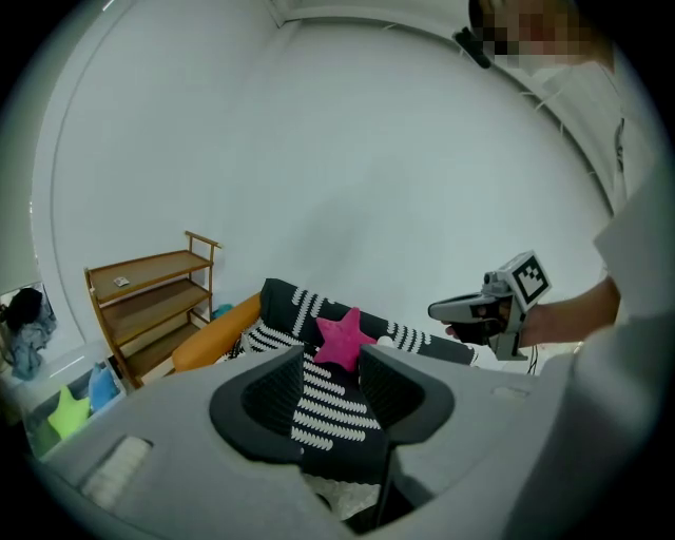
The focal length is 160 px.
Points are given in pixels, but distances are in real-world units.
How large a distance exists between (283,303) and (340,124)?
1.073 meters

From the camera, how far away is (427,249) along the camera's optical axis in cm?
79.5

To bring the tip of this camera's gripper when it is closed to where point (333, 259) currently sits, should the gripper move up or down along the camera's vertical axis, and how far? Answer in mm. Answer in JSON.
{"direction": "up", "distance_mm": 102}

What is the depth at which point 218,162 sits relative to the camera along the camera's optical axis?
2.693 ft

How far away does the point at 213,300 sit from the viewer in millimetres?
1042

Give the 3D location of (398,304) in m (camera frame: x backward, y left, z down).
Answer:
(-0.885, -0.357, 0.209)

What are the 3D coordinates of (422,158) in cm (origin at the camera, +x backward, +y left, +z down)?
(-69.2, -45.6, -58.9)

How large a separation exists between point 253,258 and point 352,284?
640 millimetres

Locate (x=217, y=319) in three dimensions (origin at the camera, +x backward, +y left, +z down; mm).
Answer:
(-619, 552, 234)

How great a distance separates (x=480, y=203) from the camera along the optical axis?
0.689 metres

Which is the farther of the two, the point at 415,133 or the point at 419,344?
the point at 419,344

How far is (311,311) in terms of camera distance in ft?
2.941

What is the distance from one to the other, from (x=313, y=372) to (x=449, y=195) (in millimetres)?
1166

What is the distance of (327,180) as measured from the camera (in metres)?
0.789

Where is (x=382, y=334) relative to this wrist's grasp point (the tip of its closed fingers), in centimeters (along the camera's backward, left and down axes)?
(-74.4, -25.1, 32.6)

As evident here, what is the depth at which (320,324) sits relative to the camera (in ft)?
2.569

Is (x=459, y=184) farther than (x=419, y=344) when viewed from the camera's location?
No

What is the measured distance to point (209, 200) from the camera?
88.6 centimetres

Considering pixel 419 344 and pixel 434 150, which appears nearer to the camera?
pixel 434 150

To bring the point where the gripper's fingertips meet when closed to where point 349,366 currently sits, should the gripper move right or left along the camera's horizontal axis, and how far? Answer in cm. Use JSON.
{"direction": "right", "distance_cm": 5.8}

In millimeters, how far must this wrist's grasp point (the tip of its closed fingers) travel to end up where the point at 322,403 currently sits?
692

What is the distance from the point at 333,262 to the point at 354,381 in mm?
648

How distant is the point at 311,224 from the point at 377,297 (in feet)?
1.829

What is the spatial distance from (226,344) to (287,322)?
0.361 meters

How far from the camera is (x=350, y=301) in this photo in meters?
0.917
